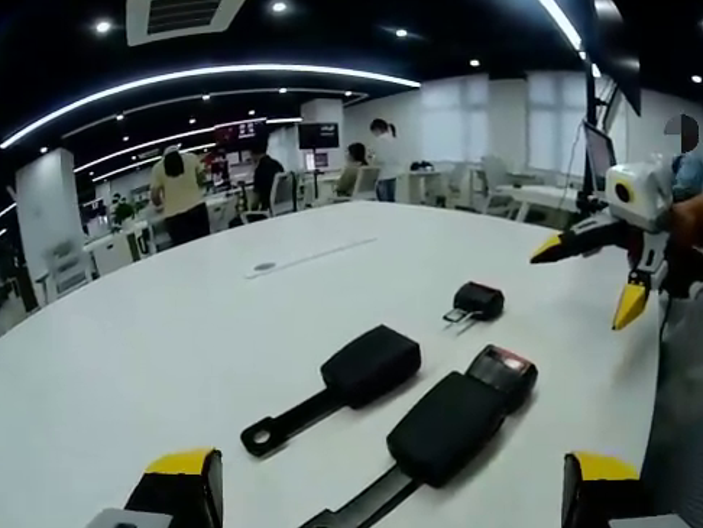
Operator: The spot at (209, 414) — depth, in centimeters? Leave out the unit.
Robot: 22.0
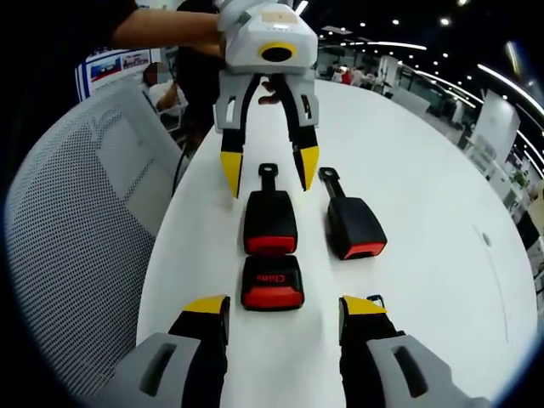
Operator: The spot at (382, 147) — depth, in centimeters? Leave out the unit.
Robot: 36.9
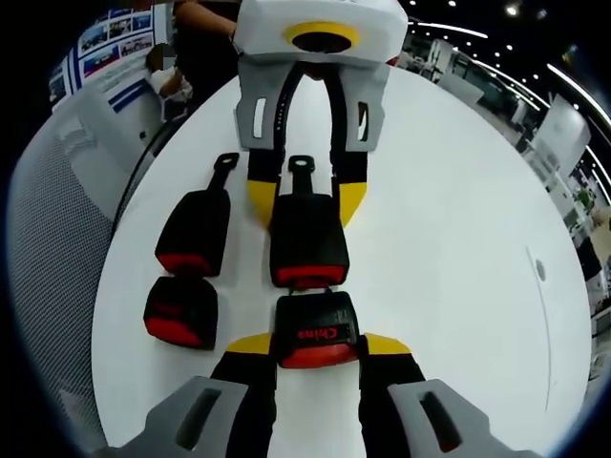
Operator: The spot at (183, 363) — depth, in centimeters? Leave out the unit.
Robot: 10.6
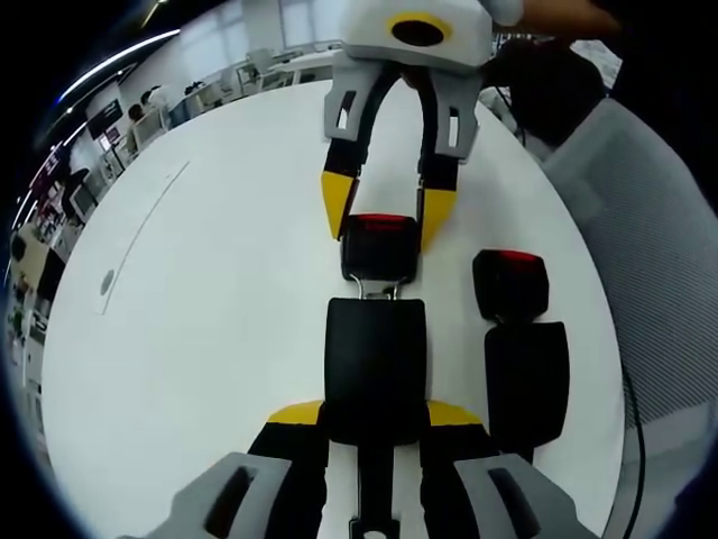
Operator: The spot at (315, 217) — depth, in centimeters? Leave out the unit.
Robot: 19.4
